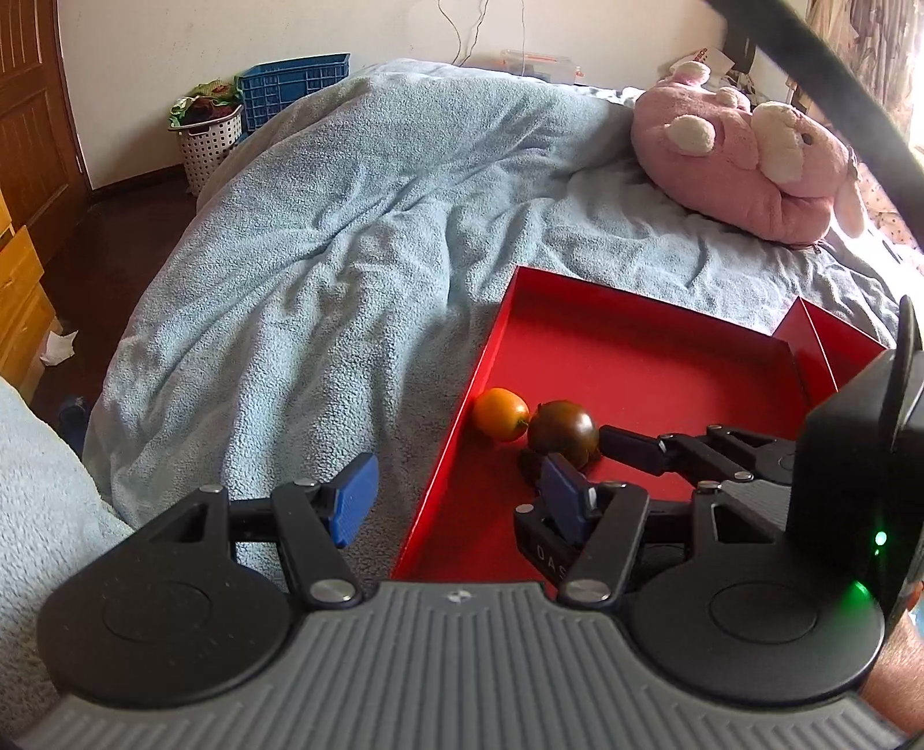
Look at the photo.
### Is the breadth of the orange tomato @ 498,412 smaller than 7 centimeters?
yes

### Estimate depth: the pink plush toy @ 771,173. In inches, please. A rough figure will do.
about 18 inches

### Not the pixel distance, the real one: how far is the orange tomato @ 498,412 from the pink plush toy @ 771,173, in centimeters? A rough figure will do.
about 57 centimeters

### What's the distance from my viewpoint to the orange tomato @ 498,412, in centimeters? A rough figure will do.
about 24 centimeters

